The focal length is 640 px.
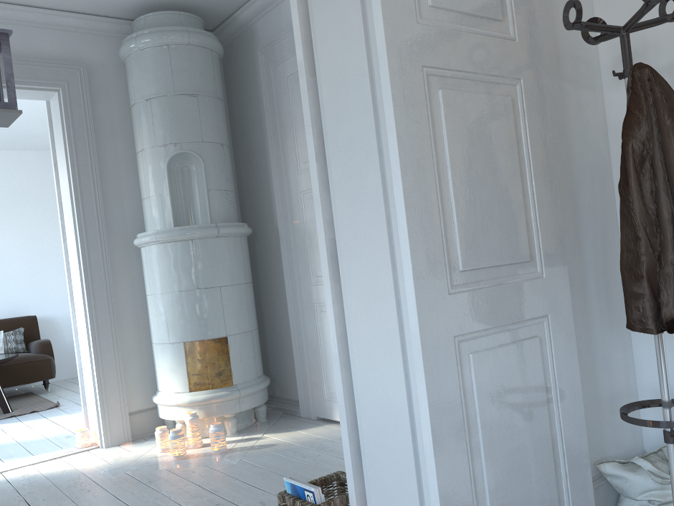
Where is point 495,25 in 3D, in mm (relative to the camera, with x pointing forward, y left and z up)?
(1897, -469, 671)

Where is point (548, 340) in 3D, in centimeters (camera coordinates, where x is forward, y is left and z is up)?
(192, -64, -26)

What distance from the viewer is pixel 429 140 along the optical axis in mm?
1679

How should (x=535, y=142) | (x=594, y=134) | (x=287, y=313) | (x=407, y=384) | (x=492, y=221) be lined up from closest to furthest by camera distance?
(x=407, y=384) < (x=492, y=221) < (x=535, y=142) < (x=594, y=134) < (x=287, y=313)

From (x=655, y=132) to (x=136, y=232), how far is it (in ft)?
11.3

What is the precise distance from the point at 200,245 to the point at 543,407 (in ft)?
8.55

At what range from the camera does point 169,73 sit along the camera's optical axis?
4031 millimetres

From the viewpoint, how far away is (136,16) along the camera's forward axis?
4.33m

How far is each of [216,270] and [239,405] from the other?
2.85ft

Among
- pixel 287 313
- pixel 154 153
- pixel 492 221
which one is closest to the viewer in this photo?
pixel 492 221

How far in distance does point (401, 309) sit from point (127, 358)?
3.06 metres

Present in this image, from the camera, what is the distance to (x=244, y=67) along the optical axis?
4620mm

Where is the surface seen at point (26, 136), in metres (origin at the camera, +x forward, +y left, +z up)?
(7.05, 3.43, 1.29)

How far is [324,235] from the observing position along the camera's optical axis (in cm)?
189

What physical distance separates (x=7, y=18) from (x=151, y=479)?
2908 mm

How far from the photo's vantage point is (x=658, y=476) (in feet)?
6.67

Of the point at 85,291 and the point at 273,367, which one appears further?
the point at 273,367

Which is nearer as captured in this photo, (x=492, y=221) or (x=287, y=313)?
(x=492, y=221)

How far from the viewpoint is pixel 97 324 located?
4.10 m

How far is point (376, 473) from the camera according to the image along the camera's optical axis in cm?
181

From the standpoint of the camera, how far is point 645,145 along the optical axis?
1.73 m

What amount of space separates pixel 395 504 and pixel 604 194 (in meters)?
1.34

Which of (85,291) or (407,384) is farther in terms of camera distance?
(85,291)
